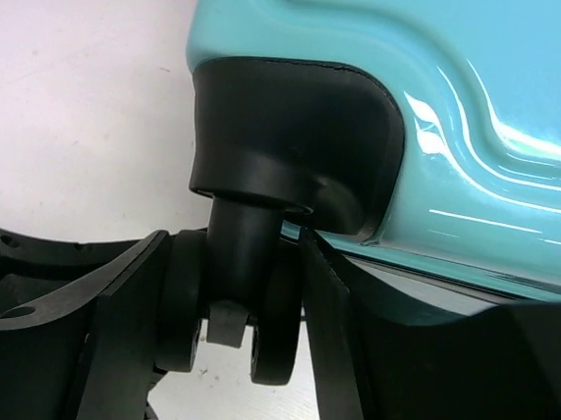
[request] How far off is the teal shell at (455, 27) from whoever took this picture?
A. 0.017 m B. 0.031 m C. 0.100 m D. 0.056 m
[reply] C
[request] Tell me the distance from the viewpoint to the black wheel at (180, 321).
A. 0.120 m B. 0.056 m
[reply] A
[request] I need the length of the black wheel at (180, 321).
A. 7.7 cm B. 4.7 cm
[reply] B
